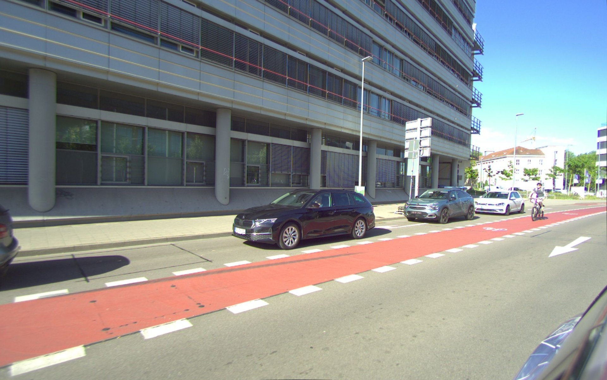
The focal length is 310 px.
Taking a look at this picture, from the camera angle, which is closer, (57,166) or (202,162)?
(57,166)

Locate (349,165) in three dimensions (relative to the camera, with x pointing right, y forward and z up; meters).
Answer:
(3.31, 20.70, 1.30)

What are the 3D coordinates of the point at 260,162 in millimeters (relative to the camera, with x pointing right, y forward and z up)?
(-1964, 15859, 1165)

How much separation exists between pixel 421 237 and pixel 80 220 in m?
10.4

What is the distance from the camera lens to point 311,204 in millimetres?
8151

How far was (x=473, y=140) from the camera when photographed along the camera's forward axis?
4021cm

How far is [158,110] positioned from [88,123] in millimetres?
2340

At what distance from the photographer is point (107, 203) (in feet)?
33.7

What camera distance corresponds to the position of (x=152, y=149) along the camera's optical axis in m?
12.1

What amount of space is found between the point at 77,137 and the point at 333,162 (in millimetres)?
13118

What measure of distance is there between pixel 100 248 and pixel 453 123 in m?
32.4

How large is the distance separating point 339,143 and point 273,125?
543 cm

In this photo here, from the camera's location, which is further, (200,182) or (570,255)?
(200,182)

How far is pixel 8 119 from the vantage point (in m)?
8.94

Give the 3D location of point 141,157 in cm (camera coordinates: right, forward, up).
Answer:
(-585, 1165, 103)

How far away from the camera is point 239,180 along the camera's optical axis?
1472 cm

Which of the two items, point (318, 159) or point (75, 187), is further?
point (318, 159)

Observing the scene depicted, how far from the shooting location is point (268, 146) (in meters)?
16.0

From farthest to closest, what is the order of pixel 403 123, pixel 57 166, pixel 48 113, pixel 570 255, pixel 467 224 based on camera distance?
pixel 403 123 → pixel 467 224 → pixel 57 166 → pixel 48 113 → pixel 570 255

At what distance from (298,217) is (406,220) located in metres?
8.31

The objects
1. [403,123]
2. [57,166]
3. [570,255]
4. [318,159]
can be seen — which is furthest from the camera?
[403,123]

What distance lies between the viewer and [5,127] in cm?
889

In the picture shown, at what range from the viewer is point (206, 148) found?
13.8 m
